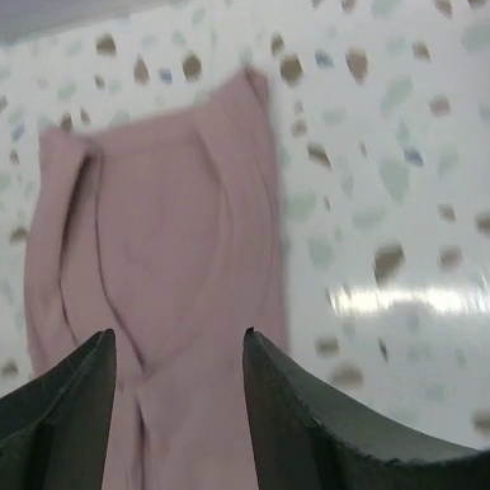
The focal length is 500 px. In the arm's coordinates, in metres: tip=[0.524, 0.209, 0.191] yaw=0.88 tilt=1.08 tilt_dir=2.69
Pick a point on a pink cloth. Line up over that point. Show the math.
Pink cloth: at (154, 246)
Spot straight below the gripper: (296, 350)
Error right in the picture ~ -0.095 m
Error up in the picture ~ 0.073 m
Picture right, in the arm's axes = (cos(yaw), sin(yaw)) = (cos(0.88), sin(0.88)) = (0.637, 0.771)
Picture up, in the arm's axes = (-sin(yaw), cos(yaw)) = (-0.771, 0.637)
Move = error right * picture right + error up * picture up = -0.095 * (0.637, 0.771) + 0.073 * (-0.771, 0.637) = (-0.117, -0.027) m
New position = tip + move = (0.524, 0.209) + (-0.117, -0.027) = (0.407, 0.182) m
Distance to move = sqrt((-0.117)**2 + (-0.027)**2) = 0.120 m
Lined up before moving (within 0.02 m)? 0.120 >= 0.02, so no
